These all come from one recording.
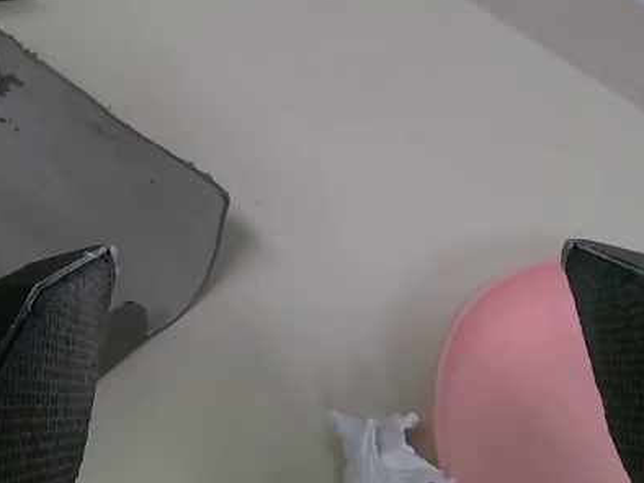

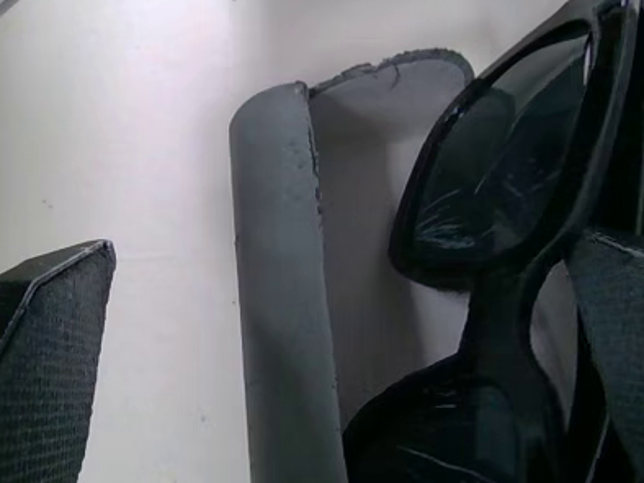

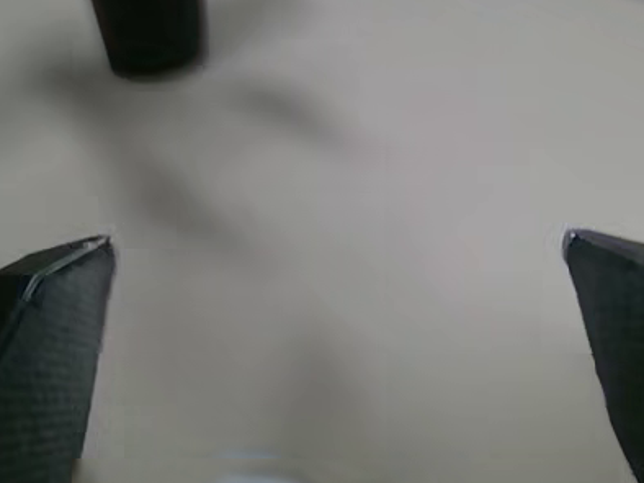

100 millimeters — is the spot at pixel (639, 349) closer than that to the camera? yep
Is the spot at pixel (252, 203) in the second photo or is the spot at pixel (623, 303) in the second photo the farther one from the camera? the spot at pixel (252, 203) in the second photo
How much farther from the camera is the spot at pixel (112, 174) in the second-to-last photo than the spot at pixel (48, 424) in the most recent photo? 105 millimeters
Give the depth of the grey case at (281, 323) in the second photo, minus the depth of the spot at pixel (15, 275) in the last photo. 37 millimeters
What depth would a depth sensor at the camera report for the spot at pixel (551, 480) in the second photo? 94 millimeters
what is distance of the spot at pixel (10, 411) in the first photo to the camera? 63 millimeters
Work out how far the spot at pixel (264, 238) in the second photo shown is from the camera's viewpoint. 119 millimeters
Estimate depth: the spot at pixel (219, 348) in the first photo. 238 millimeters
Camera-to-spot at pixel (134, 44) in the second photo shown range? 202 millimeters
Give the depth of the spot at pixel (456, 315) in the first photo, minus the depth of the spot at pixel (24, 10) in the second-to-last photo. 59 millimeters
